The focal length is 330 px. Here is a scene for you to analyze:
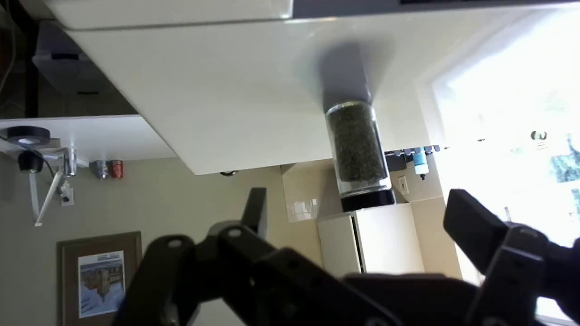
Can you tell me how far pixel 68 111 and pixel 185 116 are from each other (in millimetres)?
2450

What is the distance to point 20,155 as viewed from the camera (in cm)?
178.1

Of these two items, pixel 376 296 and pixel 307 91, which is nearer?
pixel 376 296

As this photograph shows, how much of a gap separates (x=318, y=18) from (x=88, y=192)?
241.4 centimetres

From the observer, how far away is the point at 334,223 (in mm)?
2277

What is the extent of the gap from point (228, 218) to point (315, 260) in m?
0.721

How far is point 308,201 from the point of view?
258.6cm

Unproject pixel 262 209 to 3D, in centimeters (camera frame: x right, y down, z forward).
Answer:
(-1.1, 1.9, 13.5)

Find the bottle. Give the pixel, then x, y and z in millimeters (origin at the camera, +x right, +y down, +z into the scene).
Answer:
(356,142), at (53, -17, 266)

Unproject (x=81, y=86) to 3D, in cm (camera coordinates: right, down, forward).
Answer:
(-134.6, -49.8, 216.8)

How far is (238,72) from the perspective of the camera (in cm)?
20.0

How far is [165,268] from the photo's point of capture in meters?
0.096

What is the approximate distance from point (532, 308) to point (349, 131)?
204 mm

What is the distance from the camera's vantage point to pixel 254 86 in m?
0.220

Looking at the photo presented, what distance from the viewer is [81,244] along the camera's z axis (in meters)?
2.084

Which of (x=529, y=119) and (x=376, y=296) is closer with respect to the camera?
(x=376, y=296)

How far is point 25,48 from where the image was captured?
1.880 metres

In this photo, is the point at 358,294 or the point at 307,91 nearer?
the point at 358,294
